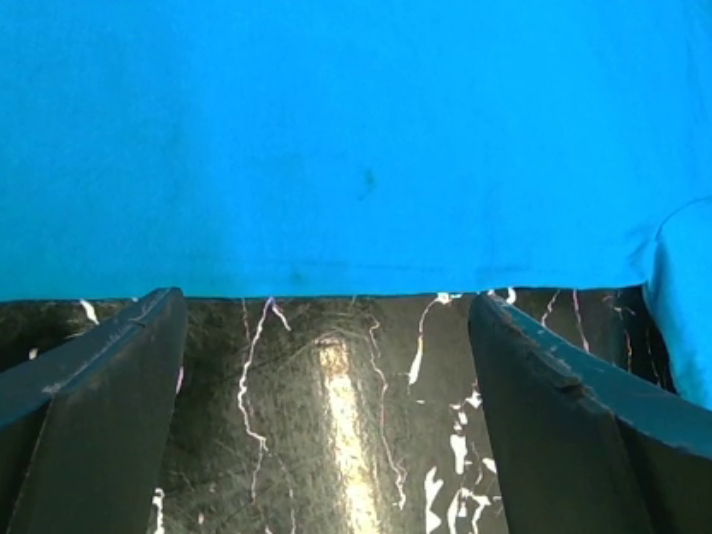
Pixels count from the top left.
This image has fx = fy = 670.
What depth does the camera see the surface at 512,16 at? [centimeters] approx. 32.8 cm
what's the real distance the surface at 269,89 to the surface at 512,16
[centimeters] approx. 15.1 cm
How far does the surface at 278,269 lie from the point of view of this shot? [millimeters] approx. 233 mm
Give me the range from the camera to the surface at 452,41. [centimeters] approx. 30.2 cm
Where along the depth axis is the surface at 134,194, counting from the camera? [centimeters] approx. 21.0 cm
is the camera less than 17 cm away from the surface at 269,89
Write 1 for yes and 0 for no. 0
